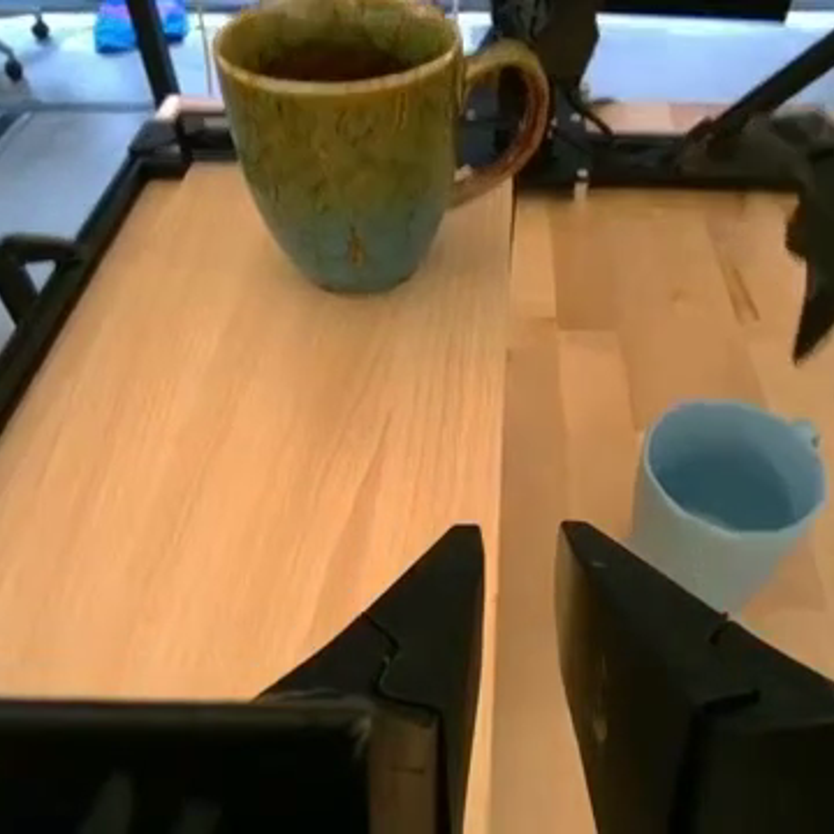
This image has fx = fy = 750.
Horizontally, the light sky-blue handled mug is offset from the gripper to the right.
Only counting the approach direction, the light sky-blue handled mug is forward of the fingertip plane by 28.7 centimetres.
